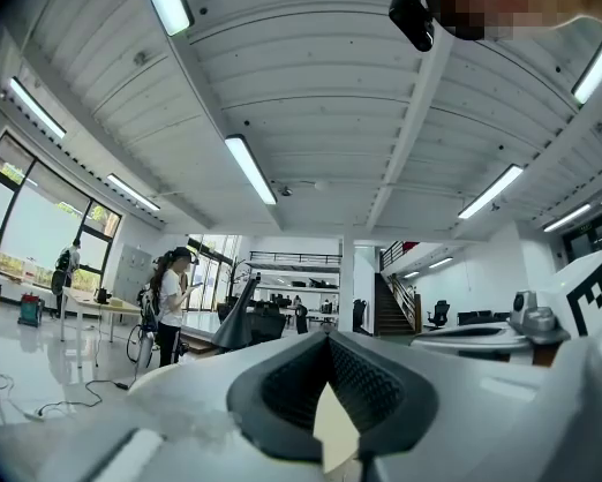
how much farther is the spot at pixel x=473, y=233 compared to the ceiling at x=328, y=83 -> 5.1 feet
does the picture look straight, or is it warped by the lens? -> warped, like a fisheye view
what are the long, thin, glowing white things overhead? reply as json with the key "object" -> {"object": "ceiling lights"}
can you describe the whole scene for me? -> it's a big, open indoor space with white walls, large windows on the left and a staircase toward the back. a person in a cap and white t-shirt stands near a table on the left, with another person further off by the windows. a dark gripper with two textured fingers is in the foreground, close to a pale surface.
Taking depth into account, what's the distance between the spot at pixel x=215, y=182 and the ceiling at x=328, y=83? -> 6.5 feet
